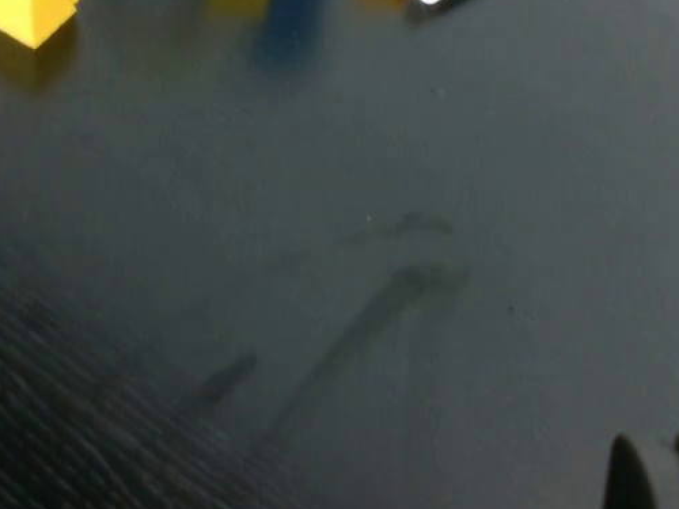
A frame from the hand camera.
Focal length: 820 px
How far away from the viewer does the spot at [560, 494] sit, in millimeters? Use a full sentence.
From the viewpoint of this photo, the spot at [560, 494] is 361 millimeters away.
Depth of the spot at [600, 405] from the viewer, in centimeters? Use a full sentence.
Relative to the camera, the spot at [600, 405] sits at a depth of 39.1 centimeters.
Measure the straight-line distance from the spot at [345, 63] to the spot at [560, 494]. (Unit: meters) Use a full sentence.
The actual distance between the spot at [345, 63] and the spot at [560, 494] is close to 0.247 meters.
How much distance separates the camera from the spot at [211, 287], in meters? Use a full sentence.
Looking through the camera, the spot at [211, 287] is about 0.359 meters away.
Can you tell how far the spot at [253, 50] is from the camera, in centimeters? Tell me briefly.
The spot at [253, 50] sits 43.3 centimeters from the camera.
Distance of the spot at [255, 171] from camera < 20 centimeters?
Nope
